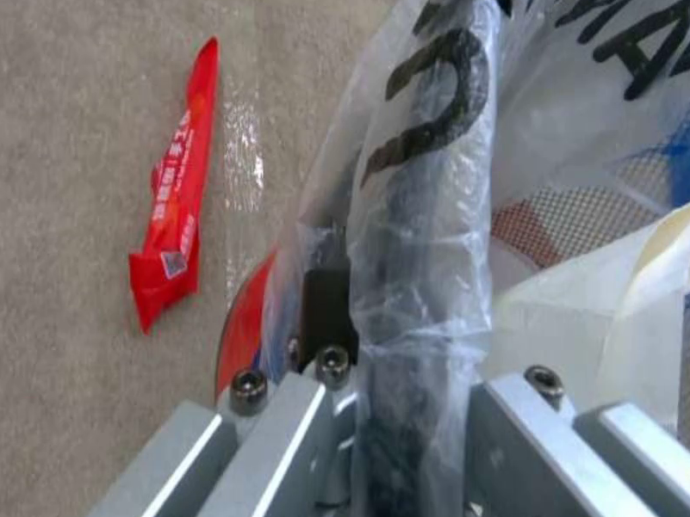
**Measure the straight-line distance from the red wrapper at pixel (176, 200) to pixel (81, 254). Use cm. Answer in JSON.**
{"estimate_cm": 9.0}

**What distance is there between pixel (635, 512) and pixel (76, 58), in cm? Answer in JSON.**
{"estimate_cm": 50.1}

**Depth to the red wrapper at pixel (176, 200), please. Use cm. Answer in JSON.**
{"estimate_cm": 37.3}

